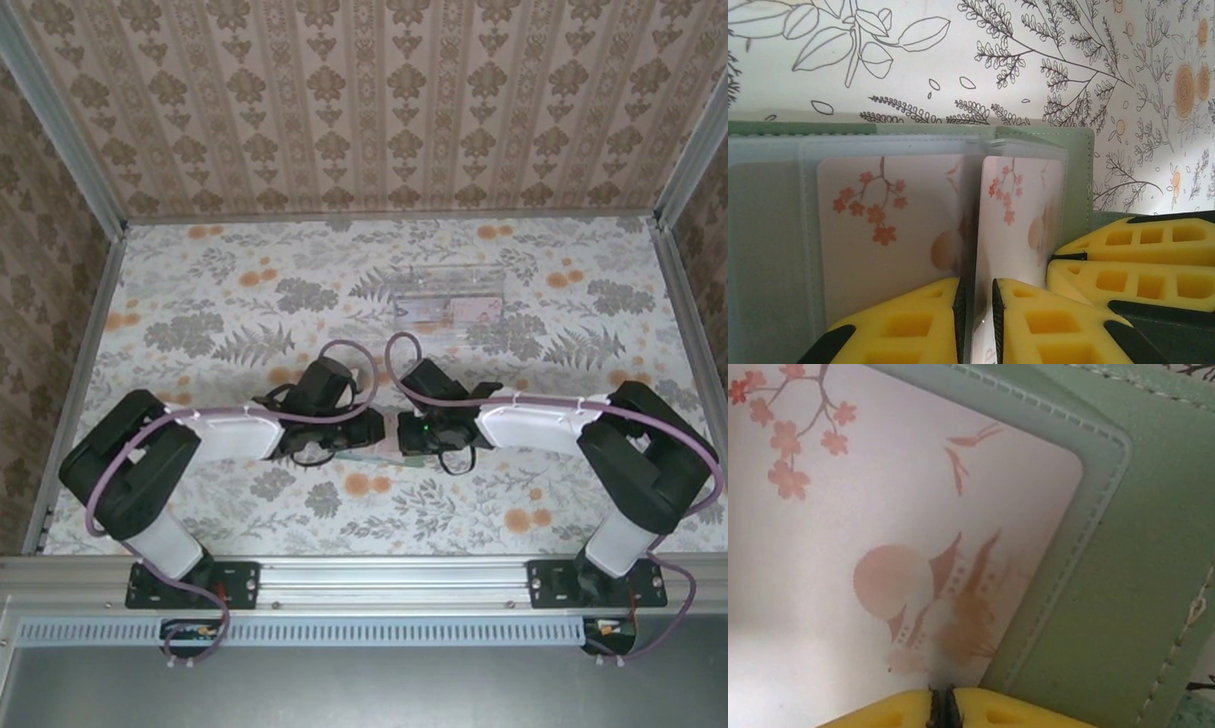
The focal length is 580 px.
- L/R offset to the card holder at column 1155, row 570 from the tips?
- Centering the tool tip on the card holder at column 1155, row 570 calls for a sideways translation of 2.9 centimeters to the right.
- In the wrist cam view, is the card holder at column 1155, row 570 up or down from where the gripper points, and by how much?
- Viewed through the wrist-mounted camera, the card holder at column 1155, row 570 is displaced vertically from the gripper's boresight by 2.9 centimeters up.
